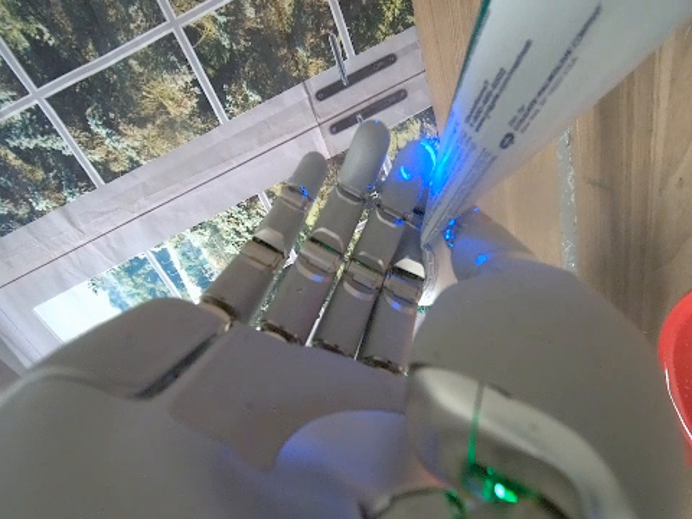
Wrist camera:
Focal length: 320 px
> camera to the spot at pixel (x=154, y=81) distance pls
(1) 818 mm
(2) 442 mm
2
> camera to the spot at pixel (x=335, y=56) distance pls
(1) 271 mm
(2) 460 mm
2
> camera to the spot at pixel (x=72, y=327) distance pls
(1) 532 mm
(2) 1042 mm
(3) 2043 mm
1
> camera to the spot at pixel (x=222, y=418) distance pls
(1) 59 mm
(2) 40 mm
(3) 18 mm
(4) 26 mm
1
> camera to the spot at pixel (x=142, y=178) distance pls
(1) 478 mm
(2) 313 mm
1
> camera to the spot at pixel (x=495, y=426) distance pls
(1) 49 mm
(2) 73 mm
1
